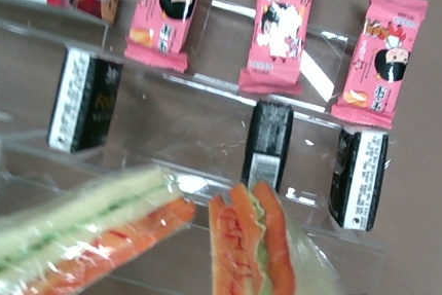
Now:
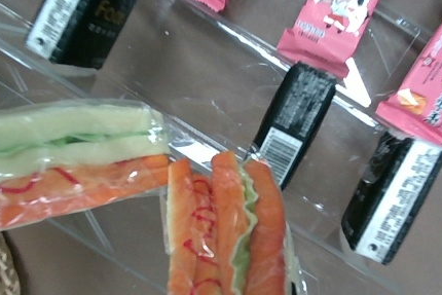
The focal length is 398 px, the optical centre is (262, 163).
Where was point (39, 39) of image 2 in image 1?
[59, 138]
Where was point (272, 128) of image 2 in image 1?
[255, 154]
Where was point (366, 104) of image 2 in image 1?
[322, 109]
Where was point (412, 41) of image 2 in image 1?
[344, 47]
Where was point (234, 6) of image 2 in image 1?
[194, 59]
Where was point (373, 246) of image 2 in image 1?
[356, 219]
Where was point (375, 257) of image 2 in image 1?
[360, 227]
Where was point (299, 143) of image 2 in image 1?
[278, 159]
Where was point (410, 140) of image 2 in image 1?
[359, 133]
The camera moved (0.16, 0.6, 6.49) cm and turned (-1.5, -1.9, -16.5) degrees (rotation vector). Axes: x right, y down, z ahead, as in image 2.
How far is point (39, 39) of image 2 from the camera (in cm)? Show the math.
Same point in image 1: (59, 138)
Lens distortion: small
Without the rotation = (59, 138) rotated by (1.5, 1.9, 16.5) degrees = (91, 74)
Parallax in x = 91 - 39 = 52 px
Pixels from centre = 91 - 262 = -171 px
Depth = (focal length · move right - pixels from centre · move ahead) / parallax = (398 · 0.16 - (-171) · 6.49) / 52 = (63.68 - (-1109.79)) / 52 = 1173.47 / 52 = 22.6 cm
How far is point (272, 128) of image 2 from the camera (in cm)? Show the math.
Same point in image 1: (255, 154)
Lens distortion: small
Without the rotation = (255, 154) rotated by (1.5, 1.9, 16.5) degrees = (272, 144)
Parallax in y = 144 - 128 = 16 px
Pixels from centre = 144 - 163 = -19 px
Depth = (focal length · move down - pixels from centre · move ahead) / parallax = (398 · 0.6 - (-19) · 6.49) / 16 = (238.8 - (-123.31)) / 16 = 362.11 / 16 = 22.6 cm
